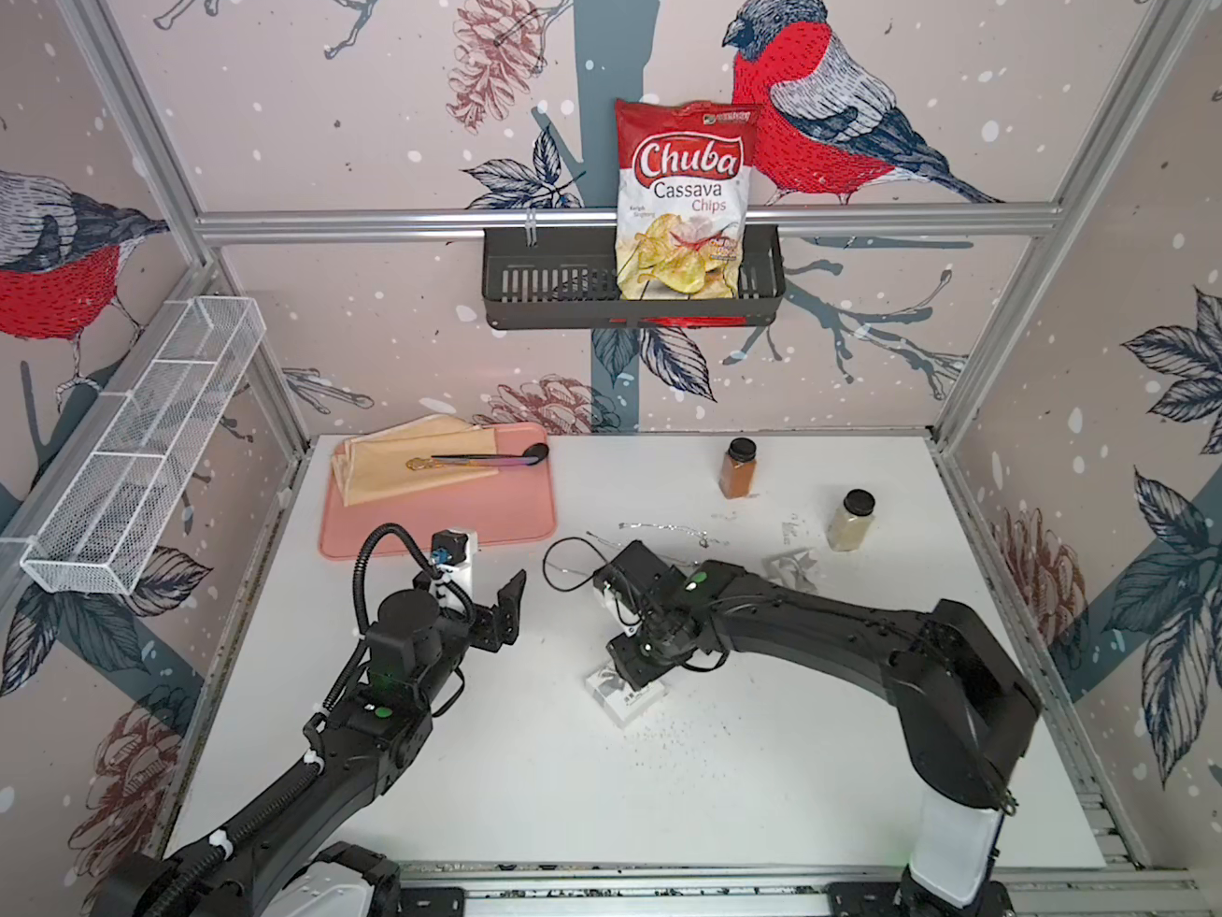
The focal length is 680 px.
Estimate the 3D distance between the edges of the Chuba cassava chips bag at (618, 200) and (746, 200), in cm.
16.4
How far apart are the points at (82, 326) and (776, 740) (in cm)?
97.5
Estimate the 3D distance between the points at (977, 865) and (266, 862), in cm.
57.5
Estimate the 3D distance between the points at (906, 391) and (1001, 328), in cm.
17.8
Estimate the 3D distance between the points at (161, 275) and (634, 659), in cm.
80.6
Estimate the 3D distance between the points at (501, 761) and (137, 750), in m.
0.45
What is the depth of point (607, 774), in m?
0.86
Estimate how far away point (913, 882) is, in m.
0.65
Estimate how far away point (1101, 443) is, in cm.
88.1
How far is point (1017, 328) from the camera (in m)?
1.06
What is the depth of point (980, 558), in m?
1.08
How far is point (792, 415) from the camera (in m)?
1.25
